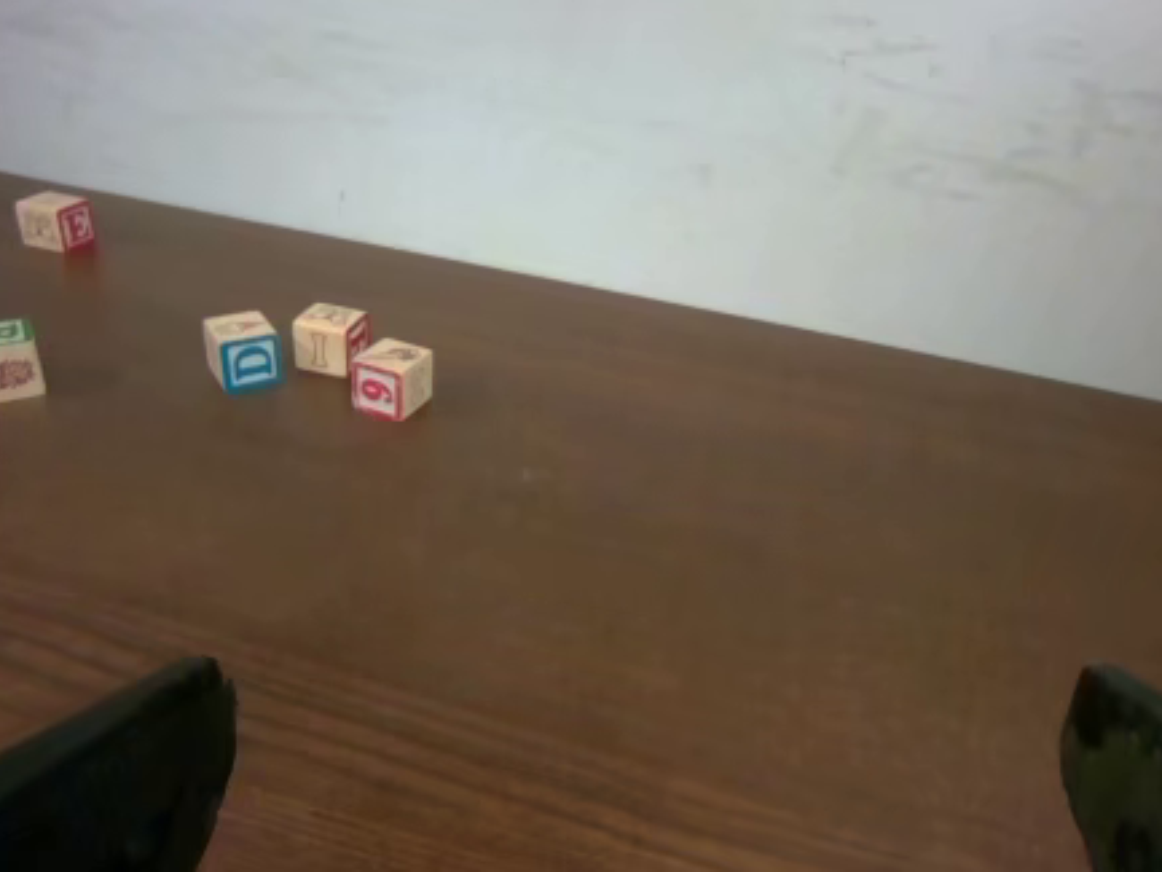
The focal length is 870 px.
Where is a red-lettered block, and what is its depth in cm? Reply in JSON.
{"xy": [393, 366], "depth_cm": 44.7}
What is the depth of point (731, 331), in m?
0.613
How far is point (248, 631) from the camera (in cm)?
32.0
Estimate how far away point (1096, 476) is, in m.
0.508
